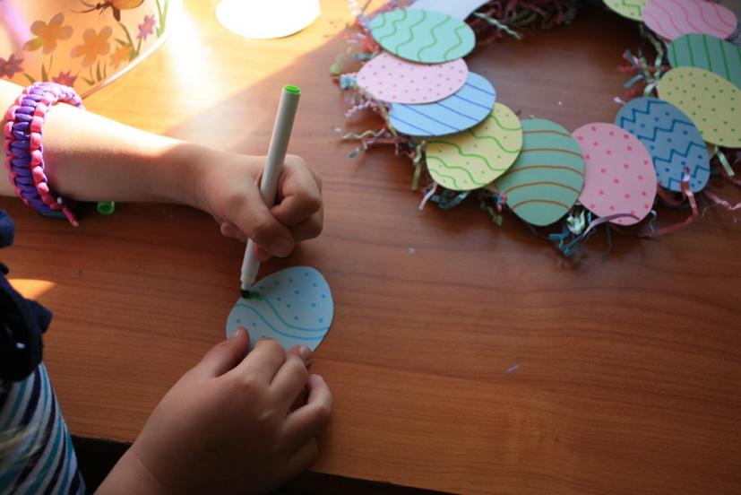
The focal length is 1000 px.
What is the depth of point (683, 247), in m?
0.659
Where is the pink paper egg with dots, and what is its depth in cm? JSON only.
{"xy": [411, 79], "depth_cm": 71.5}
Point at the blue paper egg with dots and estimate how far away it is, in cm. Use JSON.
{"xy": [286, 308], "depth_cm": 62.3}
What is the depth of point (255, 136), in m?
0.700
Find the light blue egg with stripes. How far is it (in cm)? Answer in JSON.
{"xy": [446, 110], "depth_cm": 69.5}
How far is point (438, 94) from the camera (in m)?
0.704
